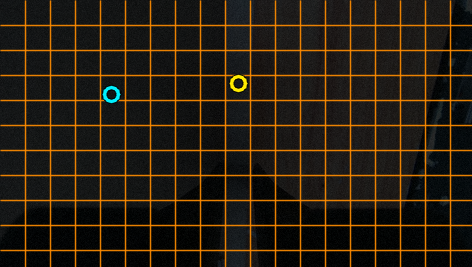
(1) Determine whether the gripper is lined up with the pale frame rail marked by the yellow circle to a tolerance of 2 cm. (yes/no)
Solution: No
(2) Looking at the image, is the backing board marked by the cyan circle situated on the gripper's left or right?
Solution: left
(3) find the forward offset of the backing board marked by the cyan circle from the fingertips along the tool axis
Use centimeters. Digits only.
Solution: 2.8
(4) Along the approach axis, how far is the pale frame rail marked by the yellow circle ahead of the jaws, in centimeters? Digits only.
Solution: 3.3
